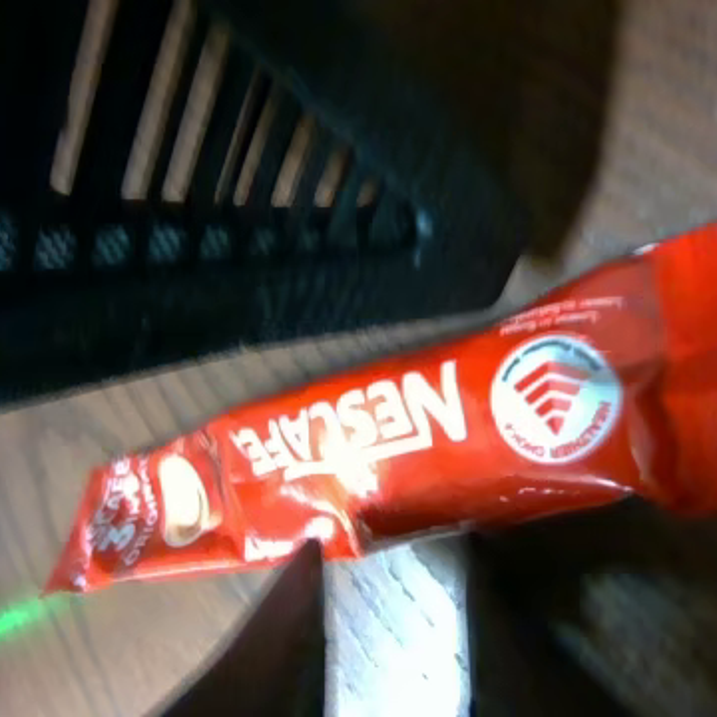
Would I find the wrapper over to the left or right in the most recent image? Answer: right
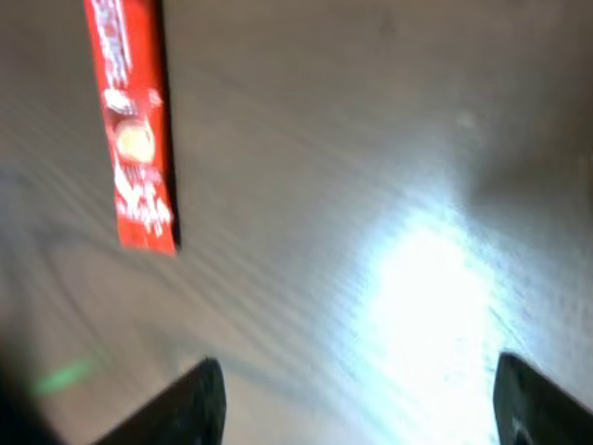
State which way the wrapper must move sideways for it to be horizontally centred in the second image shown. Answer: right
